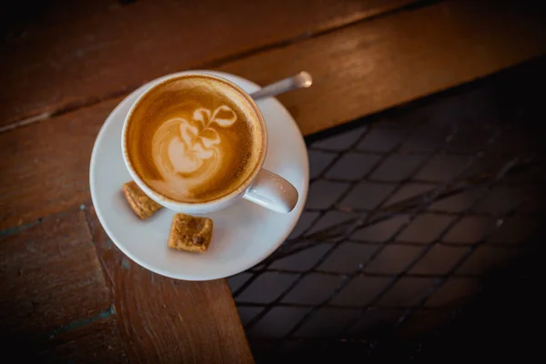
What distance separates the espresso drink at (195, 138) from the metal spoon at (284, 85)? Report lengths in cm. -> 7.2
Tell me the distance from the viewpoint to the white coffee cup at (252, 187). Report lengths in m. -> 0.339
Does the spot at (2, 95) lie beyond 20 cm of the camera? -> yes
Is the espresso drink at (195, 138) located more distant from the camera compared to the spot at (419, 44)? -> no
